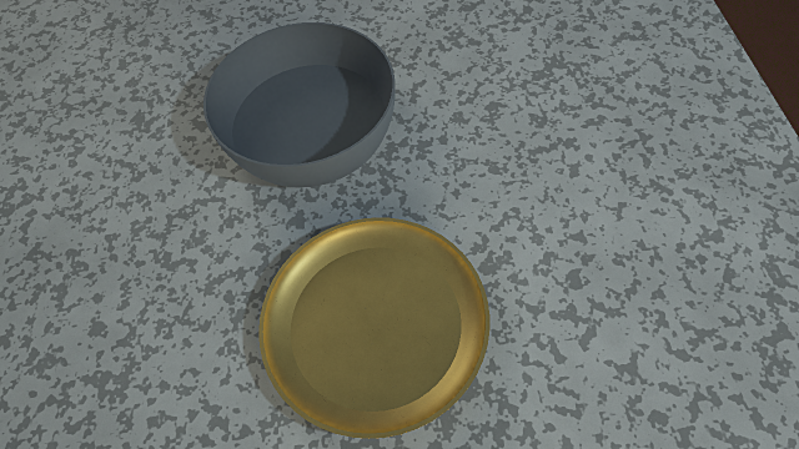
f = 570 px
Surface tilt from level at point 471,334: 28 degrees
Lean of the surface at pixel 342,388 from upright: 90 degrees
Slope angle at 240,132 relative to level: 0 degrees
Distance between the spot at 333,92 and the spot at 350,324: 20 centimeters
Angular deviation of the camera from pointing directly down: 30 degrees
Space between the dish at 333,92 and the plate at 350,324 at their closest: 4 centimeters
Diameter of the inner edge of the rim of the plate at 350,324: 14 centimeters
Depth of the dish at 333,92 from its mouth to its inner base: 4 centimeters
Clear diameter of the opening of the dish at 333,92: 14 centimeters
